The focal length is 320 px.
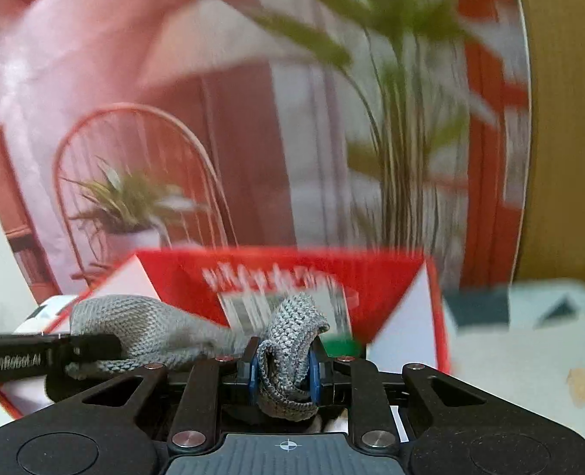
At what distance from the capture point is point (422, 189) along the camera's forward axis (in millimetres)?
460

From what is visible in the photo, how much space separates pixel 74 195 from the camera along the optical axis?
1.871 ft

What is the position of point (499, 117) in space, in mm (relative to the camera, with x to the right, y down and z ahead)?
(306, -186, 384)

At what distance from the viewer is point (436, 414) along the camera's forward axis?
0.059 metres

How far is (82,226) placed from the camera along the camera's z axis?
0.603 meters

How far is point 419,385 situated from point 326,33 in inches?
17.76

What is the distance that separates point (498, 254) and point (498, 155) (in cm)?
16.9

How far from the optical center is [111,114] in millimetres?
482

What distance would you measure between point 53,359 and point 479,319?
437mm

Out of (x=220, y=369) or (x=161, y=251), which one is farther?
(x=161, y=251)

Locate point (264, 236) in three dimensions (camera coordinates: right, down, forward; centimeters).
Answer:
(-4.8, -0.2, 55.2)

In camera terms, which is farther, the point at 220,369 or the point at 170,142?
the point at 170,142

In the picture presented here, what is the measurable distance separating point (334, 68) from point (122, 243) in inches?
20.42

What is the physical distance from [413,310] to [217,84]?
41.2cm

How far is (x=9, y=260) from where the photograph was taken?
79.7cm

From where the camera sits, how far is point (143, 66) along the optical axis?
1.432 feet

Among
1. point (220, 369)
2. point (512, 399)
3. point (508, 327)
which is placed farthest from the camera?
point (508, 327)

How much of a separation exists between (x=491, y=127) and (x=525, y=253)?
226mm

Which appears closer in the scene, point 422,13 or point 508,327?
point 508,327

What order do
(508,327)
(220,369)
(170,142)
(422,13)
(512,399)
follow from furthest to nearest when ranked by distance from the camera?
(170,142) → (422,13) → (508,327) → (512,399) → (220,369)

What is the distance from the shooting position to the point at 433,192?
457 mm

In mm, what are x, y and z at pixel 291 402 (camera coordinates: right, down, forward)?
(0, 65, 115)

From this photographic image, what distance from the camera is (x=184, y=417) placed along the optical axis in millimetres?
60
